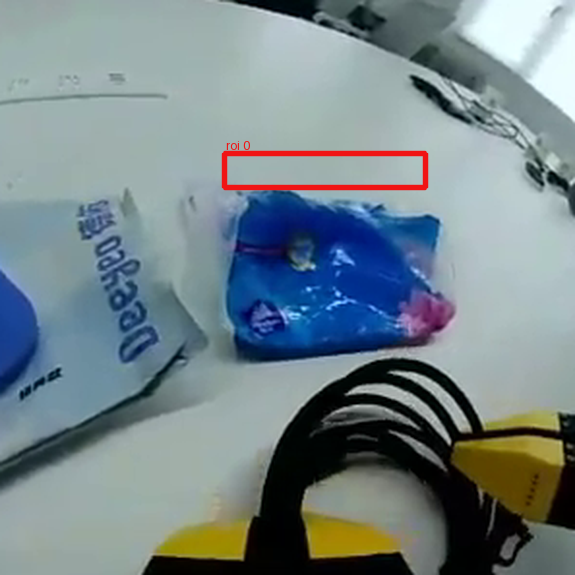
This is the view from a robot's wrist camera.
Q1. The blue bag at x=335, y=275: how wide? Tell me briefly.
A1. 7.3 cm or so.

